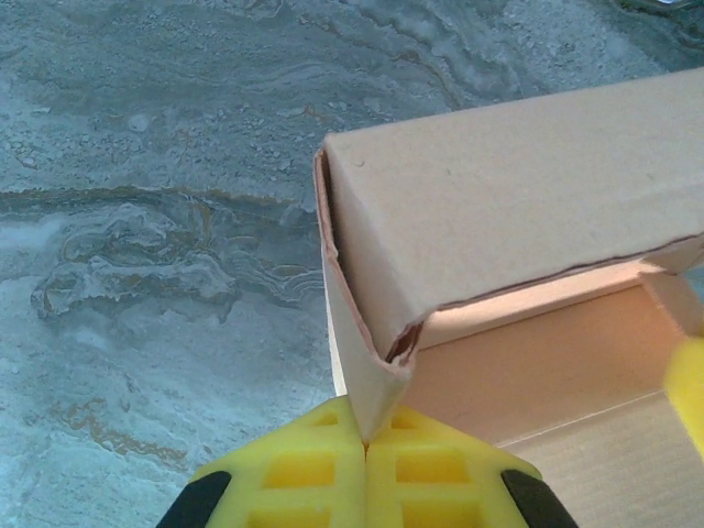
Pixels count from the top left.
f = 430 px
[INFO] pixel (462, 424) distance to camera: 146 mm.
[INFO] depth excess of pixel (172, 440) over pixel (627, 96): 131 mm.
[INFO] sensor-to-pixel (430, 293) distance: 57 mm.
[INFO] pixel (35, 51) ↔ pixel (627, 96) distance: 288 mm.
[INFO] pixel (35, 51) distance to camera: 235 mm.
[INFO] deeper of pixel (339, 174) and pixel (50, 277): Pixel (50, 277).
